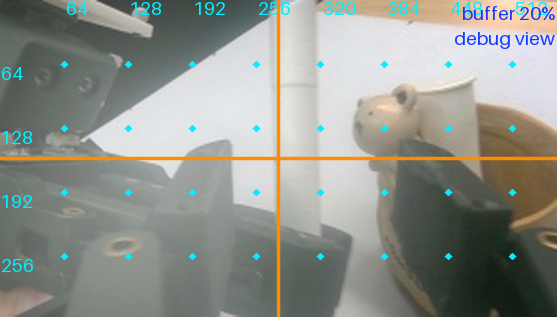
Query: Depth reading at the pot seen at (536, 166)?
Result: roughly 176 millimetres
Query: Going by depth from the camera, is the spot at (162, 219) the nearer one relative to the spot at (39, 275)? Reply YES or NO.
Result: YES
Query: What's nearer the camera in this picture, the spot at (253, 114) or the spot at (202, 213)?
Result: the spot at (202, 213)
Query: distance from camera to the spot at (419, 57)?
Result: roughly 379 millimetres
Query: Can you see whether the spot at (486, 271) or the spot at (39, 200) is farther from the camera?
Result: the spot at (39, 200)
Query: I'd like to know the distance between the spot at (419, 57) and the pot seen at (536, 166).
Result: roughly 225 millimetres
